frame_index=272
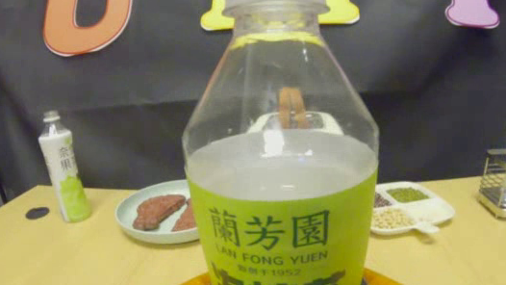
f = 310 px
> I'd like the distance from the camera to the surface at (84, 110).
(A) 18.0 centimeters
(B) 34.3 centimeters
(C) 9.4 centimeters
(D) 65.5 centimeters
D
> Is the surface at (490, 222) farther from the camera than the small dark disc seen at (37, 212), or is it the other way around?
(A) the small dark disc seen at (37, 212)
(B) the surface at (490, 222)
A
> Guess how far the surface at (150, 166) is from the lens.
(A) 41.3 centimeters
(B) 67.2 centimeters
B
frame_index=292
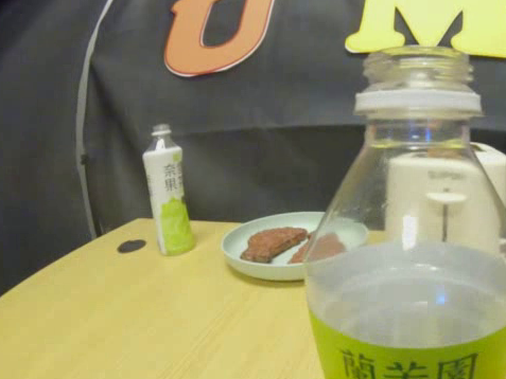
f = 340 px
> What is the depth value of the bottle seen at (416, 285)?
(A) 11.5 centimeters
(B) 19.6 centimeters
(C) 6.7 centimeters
C
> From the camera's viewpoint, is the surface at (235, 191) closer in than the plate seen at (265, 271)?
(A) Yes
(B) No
B
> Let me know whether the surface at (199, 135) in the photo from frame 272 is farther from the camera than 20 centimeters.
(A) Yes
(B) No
B
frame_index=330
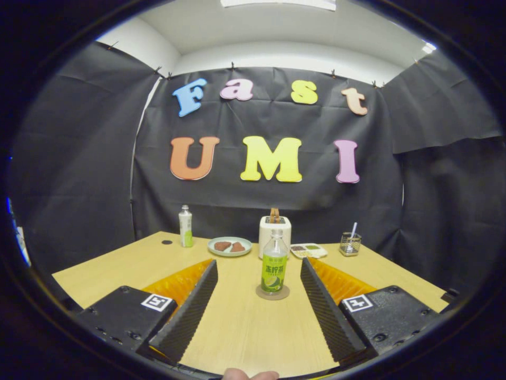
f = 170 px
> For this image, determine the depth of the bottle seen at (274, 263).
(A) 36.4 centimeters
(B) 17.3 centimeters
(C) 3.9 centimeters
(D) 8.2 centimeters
A
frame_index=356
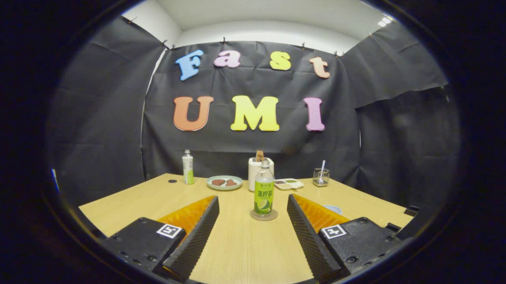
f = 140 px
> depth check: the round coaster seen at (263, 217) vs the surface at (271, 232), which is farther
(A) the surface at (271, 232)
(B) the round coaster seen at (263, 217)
B
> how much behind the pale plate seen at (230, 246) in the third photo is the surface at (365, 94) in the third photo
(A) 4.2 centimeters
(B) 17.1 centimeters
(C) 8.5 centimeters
B
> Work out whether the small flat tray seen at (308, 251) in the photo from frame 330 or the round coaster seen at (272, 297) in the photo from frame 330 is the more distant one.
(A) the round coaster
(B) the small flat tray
B
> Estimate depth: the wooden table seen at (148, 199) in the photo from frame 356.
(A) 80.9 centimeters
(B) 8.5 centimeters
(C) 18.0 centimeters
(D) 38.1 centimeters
D
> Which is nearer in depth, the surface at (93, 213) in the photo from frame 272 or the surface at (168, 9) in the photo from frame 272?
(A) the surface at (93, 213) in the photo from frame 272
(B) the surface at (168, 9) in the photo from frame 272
A
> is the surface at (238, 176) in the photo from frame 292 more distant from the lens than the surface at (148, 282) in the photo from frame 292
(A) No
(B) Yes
B
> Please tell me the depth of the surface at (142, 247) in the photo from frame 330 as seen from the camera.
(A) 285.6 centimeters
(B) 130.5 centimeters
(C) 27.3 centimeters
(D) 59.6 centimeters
D
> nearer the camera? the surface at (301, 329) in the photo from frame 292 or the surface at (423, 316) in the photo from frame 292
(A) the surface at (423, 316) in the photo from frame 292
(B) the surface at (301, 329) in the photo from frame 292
A
